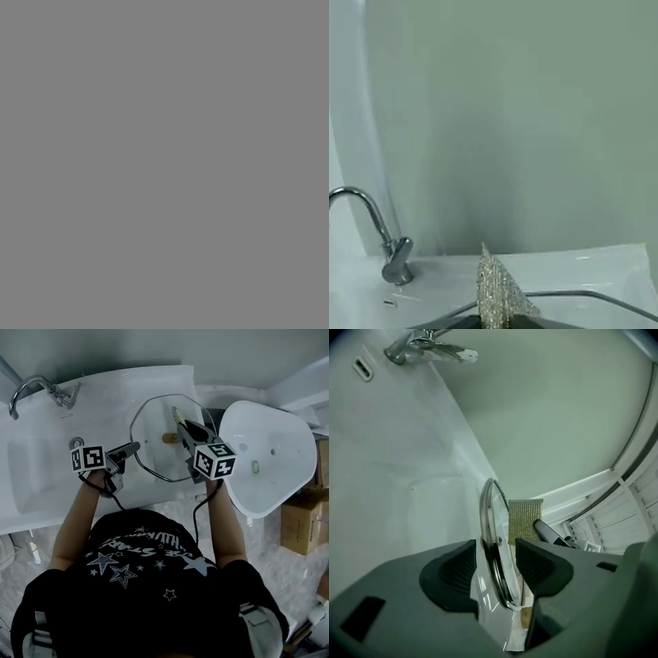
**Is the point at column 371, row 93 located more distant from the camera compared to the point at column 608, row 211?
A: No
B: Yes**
B

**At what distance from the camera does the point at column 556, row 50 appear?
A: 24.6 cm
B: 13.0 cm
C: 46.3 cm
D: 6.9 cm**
C

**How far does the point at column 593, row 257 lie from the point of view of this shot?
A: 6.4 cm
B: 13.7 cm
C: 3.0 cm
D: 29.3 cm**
D

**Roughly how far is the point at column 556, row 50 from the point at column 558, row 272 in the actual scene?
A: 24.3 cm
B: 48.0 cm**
B

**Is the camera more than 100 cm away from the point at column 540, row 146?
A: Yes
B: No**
B

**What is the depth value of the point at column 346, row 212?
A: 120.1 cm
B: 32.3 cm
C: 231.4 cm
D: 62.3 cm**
D

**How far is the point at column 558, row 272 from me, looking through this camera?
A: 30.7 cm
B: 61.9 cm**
A

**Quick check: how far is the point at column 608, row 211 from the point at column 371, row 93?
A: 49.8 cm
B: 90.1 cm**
B

